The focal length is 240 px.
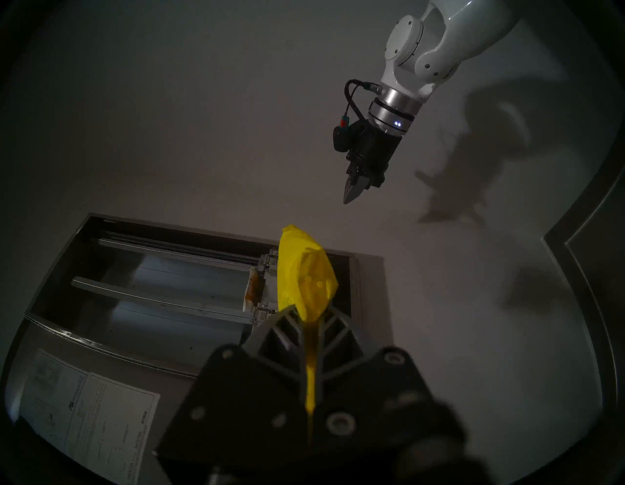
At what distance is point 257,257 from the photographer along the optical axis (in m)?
0.539

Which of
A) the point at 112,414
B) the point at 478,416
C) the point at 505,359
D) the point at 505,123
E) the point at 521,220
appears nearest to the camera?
the point at 112,414

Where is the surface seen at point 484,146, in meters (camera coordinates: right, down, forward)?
(0.486, -0.273, 0.598)

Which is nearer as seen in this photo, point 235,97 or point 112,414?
point 112,414

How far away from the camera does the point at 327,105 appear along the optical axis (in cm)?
56.1

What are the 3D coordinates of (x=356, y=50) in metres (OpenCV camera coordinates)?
(0.097, -0.425, 0.468)

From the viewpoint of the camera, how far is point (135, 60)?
1.545ft

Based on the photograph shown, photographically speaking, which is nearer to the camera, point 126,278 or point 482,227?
point 126,278

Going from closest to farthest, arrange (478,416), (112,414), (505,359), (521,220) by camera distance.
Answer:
(112,414)
(478,416)
(505,359)
(521,220)

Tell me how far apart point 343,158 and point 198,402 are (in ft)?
2.217

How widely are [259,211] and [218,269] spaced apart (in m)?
0.194

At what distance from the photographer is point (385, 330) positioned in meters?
0.494

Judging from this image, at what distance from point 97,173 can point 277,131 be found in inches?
25.11

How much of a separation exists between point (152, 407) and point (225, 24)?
2.433 ft

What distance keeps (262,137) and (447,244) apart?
63.0 cm

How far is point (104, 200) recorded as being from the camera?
60.7 centimetres

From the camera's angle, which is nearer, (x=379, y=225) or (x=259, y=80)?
(x=259, y=80)

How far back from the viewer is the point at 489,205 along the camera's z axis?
0.738 metres

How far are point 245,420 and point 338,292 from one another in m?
0.439

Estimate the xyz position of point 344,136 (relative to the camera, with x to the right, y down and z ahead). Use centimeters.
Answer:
(5.7, -18.3, 39.6)

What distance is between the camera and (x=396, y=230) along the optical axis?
709mm

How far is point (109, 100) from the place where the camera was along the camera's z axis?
0.536 m

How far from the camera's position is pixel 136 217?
58.3 cm
